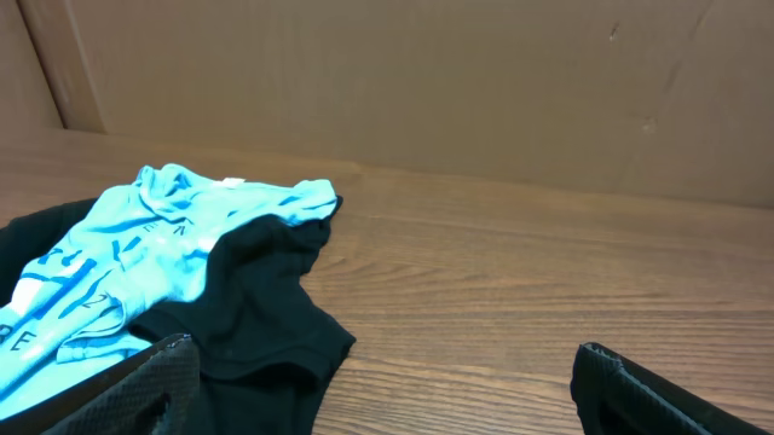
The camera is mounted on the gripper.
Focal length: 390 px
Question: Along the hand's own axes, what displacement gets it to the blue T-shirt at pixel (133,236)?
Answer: 8.9 inches left, 3.7 inches down, 9.2 inches forward

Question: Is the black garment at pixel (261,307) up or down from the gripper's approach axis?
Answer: down

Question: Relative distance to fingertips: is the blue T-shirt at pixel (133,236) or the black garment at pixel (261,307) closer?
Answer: the black garment

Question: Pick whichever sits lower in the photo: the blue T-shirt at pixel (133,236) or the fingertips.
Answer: the fingertips

